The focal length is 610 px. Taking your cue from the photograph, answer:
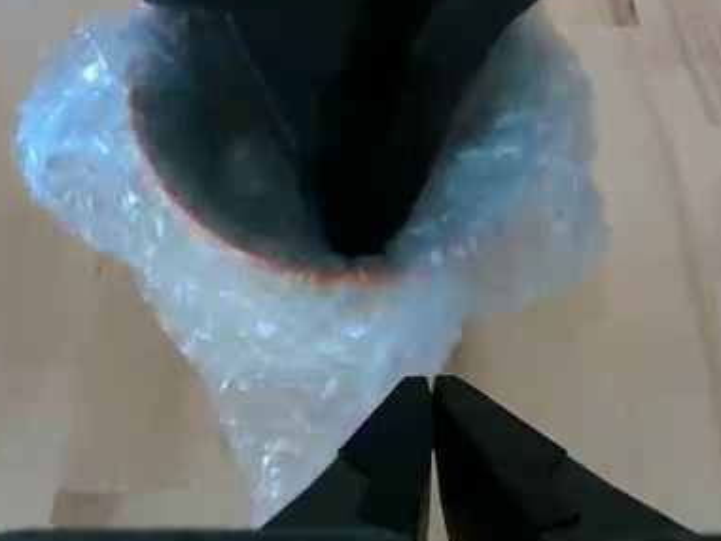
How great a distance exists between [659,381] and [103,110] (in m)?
0.196

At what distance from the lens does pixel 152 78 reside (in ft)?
0.437

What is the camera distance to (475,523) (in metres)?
0.076

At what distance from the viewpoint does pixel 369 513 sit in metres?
0.059

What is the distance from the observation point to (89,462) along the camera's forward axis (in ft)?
0.620

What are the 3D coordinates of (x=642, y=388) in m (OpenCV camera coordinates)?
(0.101, 0.042, 0.214)

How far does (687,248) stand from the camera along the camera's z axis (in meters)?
0.240

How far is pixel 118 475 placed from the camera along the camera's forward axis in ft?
0.617

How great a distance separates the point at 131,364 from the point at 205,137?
0.333ft

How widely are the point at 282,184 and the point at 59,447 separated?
0.389ft

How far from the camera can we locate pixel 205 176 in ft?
0.440

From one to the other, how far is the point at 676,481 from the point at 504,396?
0.064m

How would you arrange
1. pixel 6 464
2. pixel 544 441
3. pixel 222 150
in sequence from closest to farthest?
1. pixel 544 441
2. pixel 222 150
3. pixel 6 464

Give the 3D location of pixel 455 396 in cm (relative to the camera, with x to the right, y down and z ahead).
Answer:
(1.5, 1.9, 9.4)

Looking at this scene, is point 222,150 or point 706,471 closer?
point 222,150

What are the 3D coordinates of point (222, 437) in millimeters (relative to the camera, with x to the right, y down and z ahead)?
(-44, 54, 195)

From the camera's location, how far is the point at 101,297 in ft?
0.704

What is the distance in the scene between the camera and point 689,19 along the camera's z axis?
0.989ft

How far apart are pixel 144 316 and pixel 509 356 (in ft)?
0.421

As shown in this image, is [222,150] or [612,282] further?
[612,282]

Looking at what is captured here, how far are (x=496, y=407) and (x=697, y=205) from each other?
20.5 centimetres

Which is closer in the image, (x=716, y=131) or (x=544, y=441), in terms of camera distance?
(x=544, y=441)

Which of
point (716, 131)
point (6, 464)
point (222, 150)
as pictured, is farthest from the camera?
point (716, 131)
